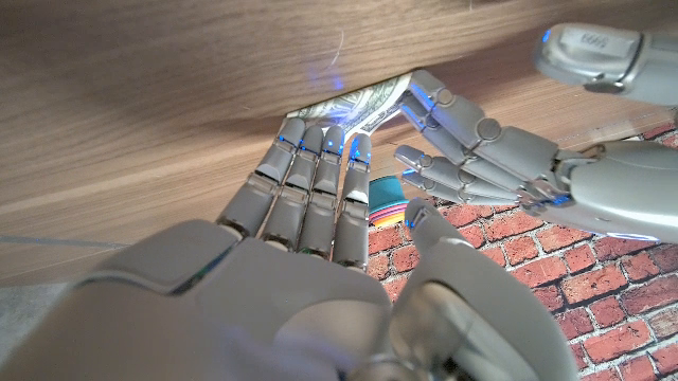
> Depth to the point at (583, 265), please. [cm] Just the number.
65.9
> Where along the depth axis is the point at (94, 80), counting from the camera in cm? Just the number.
9.6
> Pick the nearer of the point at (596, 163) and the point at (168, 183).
point at (596, 163)
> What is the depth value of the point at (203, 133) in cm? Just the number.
14.2
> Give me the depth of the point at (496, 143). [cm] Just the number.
13.7
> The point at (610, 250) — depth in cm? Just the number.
66.2
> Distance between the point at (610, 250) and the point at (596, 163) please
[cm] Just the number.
83.6
